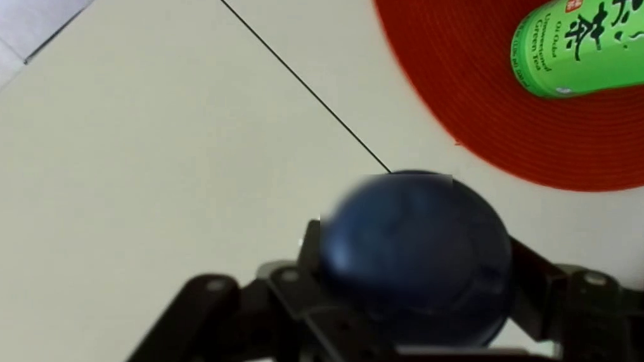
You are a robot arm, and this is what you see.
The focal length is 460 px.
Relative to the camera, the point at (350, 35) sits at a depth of 31.9 cm.
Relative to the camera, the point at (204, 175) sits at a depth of 31.0 cm.
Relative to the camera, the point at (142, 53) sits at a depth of 29.9 cm.
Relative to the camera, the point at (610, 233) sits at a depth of 35.9 cm.
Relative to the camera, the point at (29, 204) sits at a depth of 29.5 cm.
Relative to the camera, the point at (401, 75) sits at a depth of 32.6 cm.
